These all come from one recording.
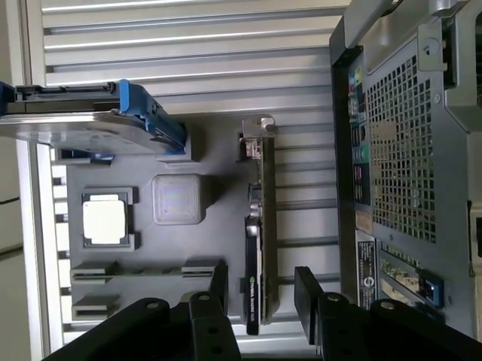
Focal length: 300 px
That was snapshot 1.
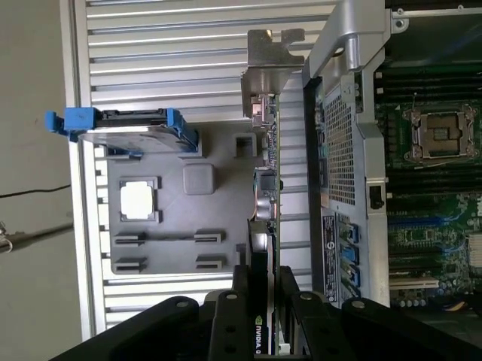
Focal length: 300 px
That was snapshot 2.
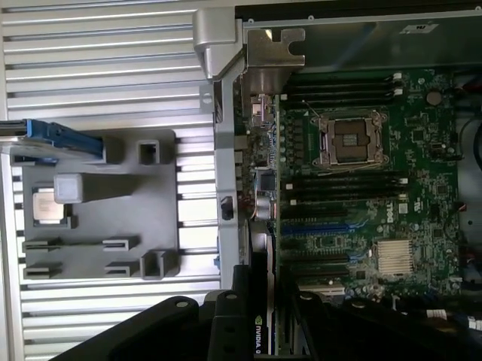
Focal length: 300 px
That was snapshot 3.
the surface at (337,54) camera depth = 34 centimeters
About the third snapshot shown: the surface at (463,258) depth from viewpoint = 39 centimeters
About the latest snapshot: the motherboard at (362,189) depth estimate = 39 centimeters
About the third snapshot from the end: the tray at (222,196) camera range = 30 centimeters
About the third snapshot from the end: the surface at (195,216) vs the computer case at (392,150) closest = the surface at (195,216)
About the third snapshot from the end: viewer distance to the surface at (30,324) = 32 centimeters
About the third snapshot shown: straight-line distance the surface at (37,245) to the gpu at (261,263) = 38 centimeters
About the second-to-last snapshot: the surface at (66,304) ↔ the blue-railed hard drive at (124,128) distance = 137 centimeters
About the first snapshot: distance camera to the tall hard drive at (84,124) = 17 centimeters
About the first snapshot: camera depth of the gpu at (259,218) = 23 centimeters
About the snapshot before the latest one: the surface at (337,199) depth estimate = 32 centimeters
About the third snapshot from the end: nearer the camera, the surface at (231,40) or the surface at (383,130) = the surface at (383,130)
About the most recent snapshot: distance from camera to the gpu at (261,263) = 15 centimeters
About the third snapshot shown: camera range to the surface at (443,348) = 8 centimeters
